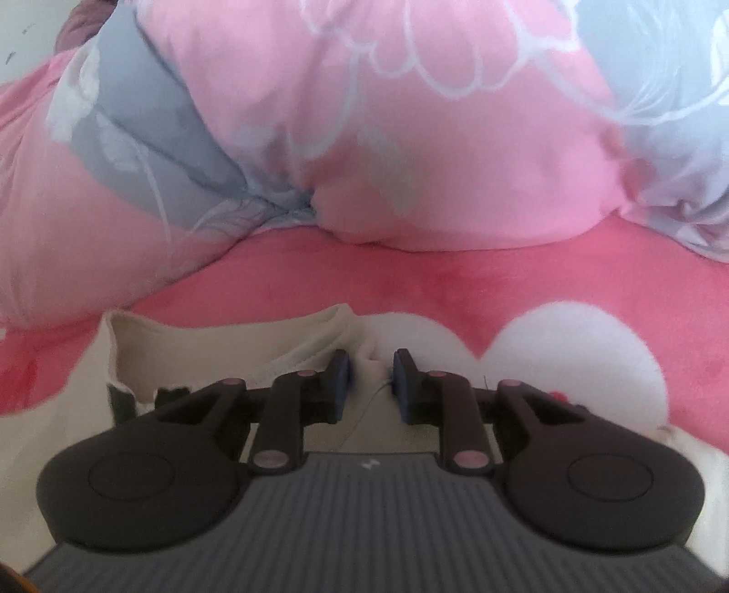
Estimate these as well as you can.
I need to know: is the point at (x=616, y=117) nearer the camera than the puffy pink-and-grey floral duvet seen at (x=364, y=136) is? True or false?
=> true
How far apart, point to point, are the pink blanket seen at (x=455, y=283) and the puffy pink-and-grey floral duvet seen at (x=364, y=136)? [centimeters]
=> 8.6 cm
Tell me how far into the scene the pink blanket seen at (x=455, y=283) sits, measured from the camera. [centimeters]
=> 16.8 cm
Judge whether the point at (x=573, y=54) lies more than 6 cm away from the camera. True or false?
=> true
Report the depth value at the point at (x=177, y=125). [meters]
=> 0.179 m
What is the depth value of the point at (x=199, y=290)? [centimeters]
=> 20.1 cm
